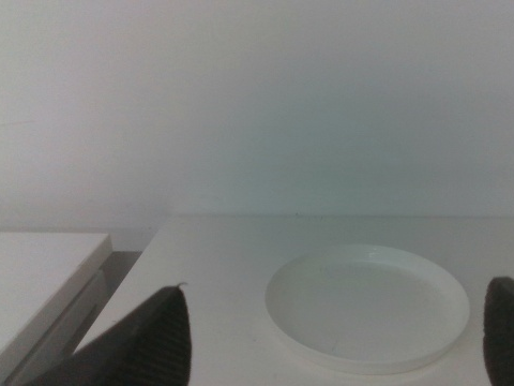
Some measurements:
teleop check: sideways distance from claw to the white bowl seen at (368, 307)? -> 4.2 cm right.
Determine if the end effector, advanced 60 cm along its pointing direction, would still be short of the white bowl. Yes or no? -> No.
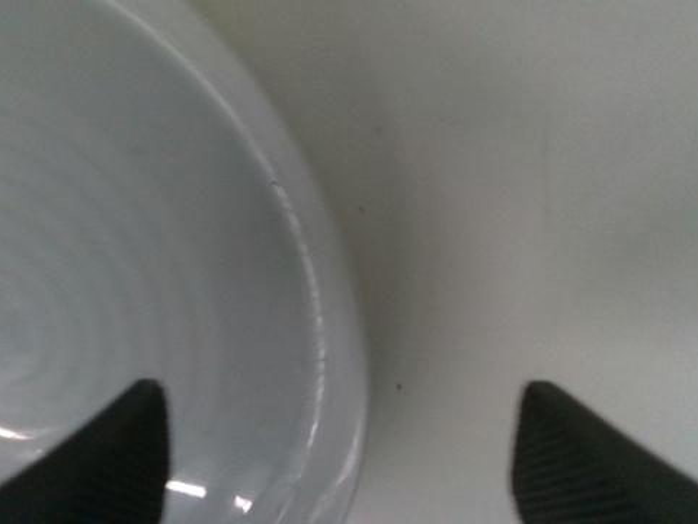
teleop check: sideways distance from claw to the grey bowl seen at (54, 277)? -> 6.6 cm left.
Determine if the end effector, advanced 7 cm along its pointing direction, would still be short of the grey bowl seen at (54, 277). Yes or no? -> No.
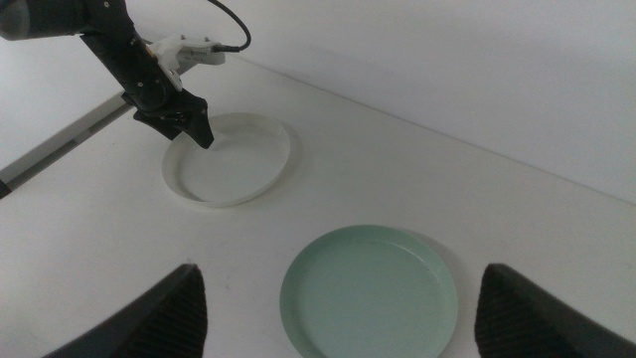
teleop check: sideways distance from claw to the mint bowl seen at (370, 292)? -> 4.9 cm right.
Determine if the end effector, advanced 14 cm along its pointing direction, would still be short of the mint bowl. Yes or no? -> Yes.
